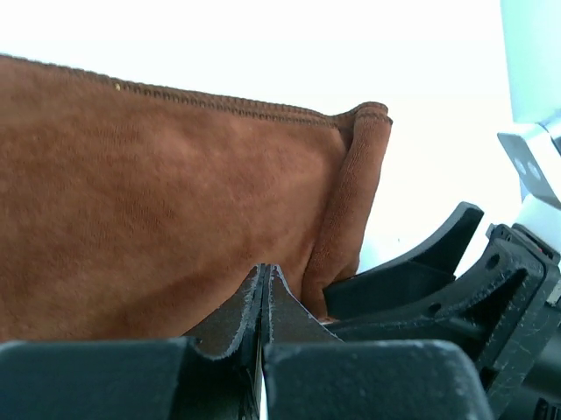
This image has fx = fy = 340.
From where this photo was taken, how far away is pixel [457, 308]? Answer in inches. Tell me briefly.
Pixel [457, 308] has a depth from the camera of 5.5 inches.
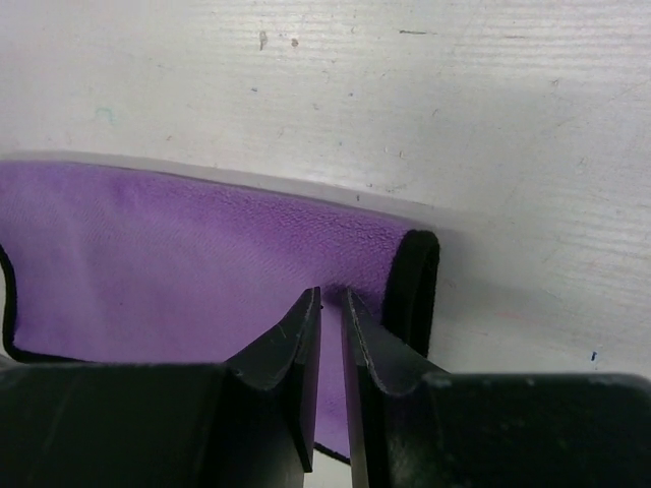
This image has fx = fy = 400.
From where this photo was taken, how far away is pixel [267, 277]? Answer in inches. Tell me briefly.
Pixel [267, 277] has a depth from the camera of 7.3 inches.
